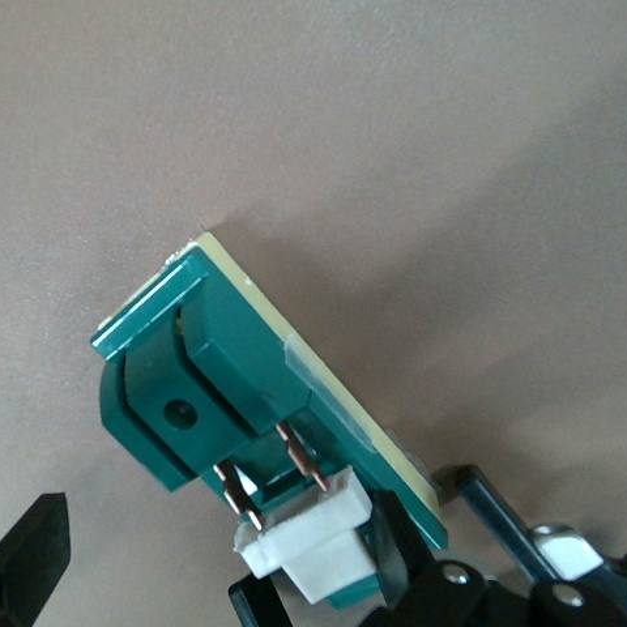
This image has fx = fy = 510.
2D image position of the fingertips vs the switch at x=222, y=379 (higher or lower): Lower.
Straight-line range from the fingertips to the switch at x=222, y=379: 0.06 m.
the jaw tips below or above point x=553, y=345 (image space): Below.
